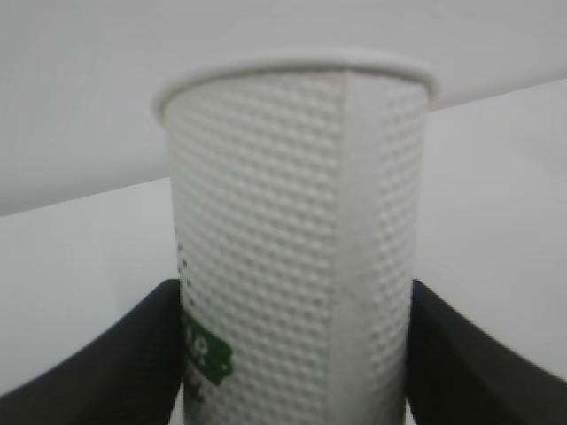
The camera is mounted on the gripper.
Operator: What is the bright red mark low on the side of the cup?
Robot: The mark low on the cup's side is green, not red, and it's too blurry to make out clearly.
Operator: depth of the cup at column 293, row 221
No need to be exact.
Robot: 7 cm.
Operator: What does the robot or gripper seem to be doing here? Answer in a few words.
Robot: Grasping a paper cup
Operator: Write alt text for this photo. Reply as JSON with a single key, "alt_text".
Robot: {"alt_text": "Close-up of a textured white paper cup with a rolled rim and a green mark, between two dark gripper fingers against a plain pale background."}
